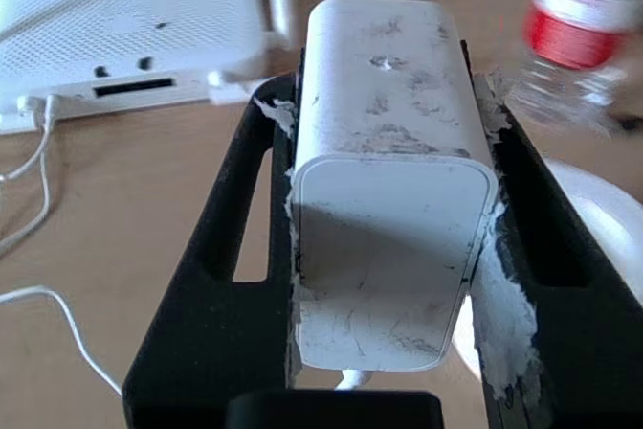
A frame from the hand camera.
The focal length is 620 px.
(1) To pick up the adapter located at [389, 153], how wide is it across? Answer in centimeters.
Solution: About 2.9 centimeters across.
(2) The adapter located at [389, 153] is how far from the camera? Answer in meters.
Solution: About 0.085 meters from the camera.
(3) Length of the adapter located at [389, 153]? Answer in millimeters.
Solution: It comes to about 68 millimeters.
